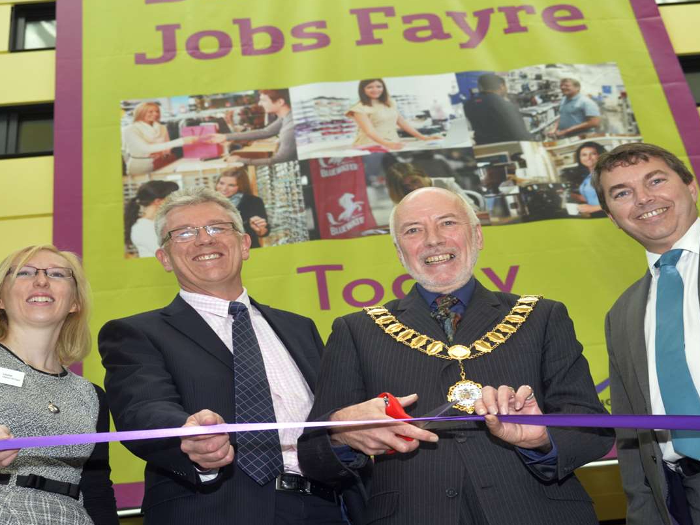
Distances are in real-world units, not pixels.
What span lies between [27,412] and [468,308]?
39.7 inches

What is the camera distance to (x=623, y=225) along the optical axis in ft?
7.42

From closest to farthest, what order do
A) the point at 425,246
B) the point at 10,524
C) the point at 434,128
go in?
1. the point at 10,524
2. the point at 425,246
3. the point at 434,128

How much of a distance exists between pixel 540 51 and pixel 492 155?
69 cm

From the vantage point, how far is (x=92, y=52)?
427 cm

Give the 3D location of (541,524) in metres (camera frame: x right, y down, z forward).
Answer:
(0.37, 0.50, 1.68)

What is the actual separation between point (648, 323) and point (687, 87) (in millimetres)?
2333

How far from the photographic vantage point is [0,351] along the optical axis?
2072 mm

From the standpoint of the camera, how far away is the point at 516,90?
404cm

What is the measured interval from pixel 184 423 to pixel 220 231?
0.76 metres

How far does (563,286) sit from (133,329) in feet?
6.53

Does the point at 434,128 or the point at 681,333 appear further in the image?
the point at 434,128

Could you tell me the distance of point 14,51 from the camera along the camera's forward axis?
4582 millimetres

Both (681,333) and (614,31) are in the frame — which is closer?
(681,333)

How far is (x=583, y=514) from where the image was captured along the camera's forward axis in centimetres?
174

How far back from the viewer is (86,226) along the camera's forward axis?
147 inches

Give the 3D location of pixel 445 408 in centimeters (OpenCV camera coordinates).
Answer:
(18, 28, 169)

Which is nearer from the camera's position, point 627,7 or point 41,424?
point 41,424

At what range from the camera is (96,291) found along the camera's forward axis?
353cm

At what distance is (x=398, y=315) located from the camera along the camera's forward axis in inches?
80.5

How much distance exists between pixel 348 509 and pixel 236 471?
0.27 m

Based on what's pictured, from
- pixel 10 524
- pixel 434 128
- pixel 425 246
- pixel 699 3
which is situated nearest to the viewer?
pixel 10 524

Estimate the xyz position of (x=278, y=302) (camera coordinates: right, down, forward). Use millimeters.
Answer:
(-286, 159, 3534)
